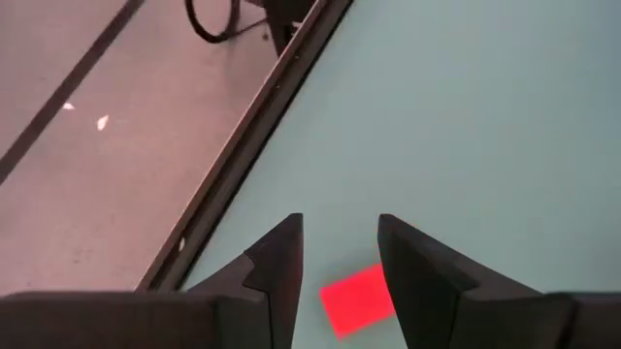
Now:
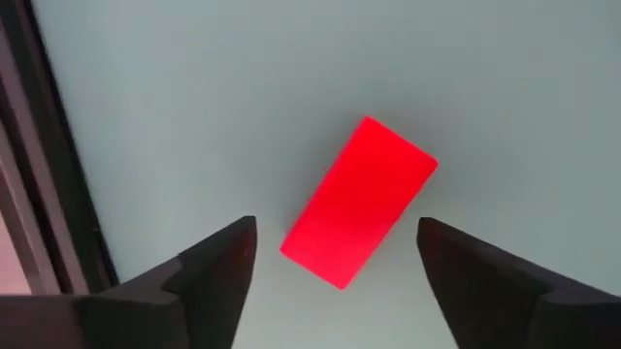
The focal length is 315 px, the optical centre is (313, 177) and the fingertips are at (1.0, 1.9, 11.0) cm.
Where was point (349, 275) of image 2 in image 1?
[351, 327]
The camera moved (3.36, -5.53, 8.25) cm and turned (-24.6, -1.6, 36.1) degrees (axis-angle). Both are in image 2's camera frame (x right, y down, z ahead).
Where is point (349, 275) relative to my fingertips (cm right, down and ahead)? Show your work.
In image 1: (351, 327)
Lens distortion: small
With the camera's turn undone = (351, 327) rotated by (24.6, 1.6, -36.1) degrees = (392, 142)
Disparity in y = 142 - 275 = -133 px
Pixels from centre = 142 - 177 = -35 px
Depth = (focal length * move down - pixels from centre * move ahead) / disparity = (315 * (-5.53) - (-35) * 8.25) / (-133) = (-1741.95 - (-288.75)) / (-133) = -1453.2 / (-133) = 10.9 cm
Right of the camera = (x - centre x) * depth / focal length = (349 - 313) * 10.9 / 315 = 1.2 cm
Down from the camera = (y - centre y) * depth / focal length = (275 - 177) * 10.9 / 315 = 3.4 cm
Offset = (right, down, depth) - fingertips = (1.2, 3.4, 10.9) - (1.0, 1.9, 11.0) = (0.2, 1.5, -0.1) cm
Between the fingers? maybe
